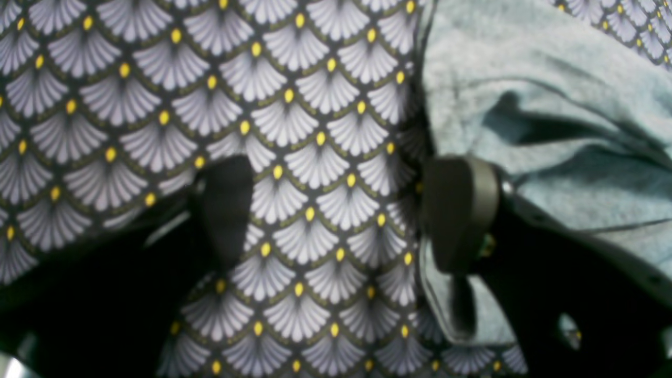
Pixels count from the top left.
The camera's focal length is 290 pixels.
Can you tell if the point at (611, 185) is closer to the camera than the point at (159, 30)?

No

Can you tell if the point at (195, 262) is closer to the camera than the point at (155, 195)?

Yes

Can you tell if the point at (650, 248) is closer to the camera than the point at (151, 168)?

No

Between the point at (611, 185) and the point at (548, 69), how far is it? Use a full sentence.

The Euclidean distance from the point at (548, 69) to the point at (611, 185) measures 8.5 cm.

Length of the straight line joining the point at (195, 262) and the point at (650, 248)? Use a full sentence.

A straight line from the point at (195, 262) to the point at (650, 248) would be 25.3 cm long.

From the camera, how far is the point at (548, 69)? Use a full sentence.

In this image, the depth of the point at (548, 69) is roughly 13.5 cm.

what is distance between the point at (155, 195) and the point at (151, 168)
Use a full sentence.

A straight line from the point at (155, 195) to the point at (151, 168) would be 1.3 cm long.

